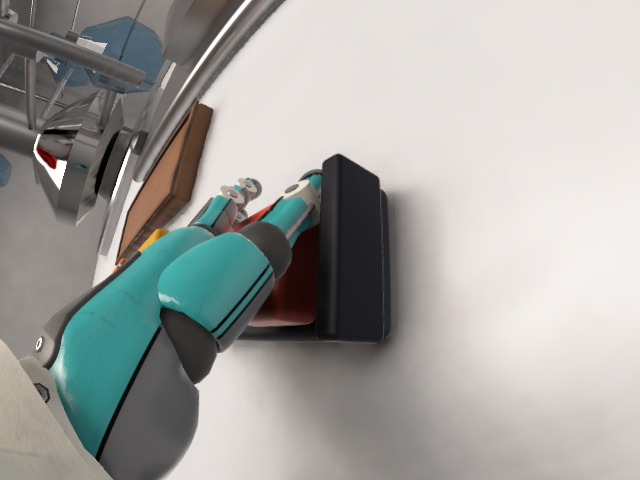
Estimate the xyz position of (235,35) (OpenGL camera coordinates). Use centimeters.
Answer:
(-10.1, 24.6, -32.7)

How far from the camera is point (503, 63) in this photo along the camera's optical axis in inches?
3.26

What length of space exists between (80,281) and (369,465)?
16.227 feet

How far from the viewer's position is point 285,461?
0.359 feet

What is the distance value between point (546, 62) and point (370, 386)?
11.4cm

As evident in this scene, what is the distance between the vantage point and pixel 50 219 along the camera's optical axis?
3.50 metres

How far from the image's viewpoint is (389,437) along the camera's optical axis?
0.08 metres

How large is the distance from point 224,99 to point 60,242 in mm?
4817

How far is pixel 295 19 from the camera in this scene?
0.767ft

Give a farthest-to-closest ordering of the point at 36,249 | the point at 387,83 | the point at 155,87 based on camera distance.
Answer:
1. the point at 36,249
2. the point at 155,87
3. the point at 387,83

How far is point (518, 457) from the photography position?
54 millimetres

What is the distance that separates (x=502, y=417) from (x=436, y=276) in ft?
0.14

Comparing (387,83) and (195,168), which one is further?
(195,168)

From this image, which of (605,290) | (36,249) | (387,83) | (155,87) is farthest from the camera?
(36,249)

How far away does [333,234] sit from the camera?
0.268 feet

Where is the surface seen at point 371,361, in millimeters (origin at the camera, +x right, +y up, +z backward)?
(16, -38, -95)

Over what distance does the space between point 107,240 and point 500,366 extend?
54.94 inches

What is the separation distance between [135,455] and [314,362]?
84 millimetres

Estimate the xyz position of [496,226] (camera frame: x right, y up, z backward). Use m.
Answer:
(0.046, 0.004, -0.076)

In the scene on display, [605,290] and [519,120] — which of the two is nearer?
[605,290]

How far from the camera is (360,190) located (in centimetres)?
9.2

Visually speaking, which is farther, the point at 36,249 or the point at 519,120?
the point at 36,249

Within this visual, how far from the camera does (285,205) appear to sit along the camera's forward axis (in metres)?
0.09
